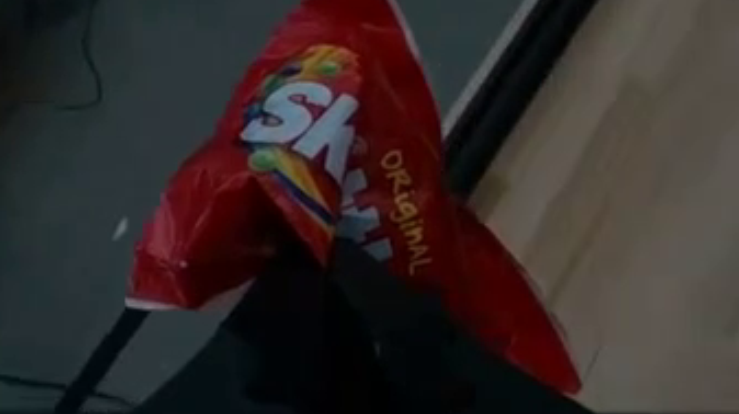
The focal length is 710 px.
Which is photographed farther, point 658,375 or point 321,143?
point 658,375

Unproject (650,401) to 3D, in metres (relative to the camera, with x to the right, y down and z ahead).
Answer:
(0.108, 0.075, 0.301)

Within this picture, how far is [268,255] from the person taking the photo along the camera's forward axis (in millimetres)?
107

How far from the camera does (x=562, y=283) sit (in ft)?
1.107

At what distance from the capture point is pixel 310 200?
10.0 cm

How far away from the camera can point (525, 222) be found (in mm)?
359

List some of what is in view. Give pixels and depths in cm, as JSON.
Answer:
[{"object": "red candy packet", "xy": [319, 167], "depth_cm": 10.3}]

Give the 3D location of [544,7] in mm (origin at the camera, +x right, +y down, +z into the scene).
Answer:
(94, -109, 393)

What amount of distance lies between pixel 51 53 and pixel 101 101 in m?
0.472

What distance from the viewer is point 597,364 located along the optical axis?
12.40 inches

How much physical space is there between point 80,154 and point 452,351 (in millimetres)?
2137

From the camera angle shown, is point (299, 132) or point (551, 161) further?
point (551, 161)

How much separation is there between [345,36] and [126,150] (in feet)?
6.399

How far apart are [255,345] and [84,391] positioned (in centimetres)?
169.3

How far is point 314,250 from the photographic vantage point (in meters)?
0.097

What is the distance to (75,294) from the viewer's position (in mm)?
1748

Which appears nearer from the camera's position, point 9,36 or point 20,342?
point 20,342

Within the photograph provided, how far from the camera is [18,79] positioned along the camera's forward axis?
2395 mm
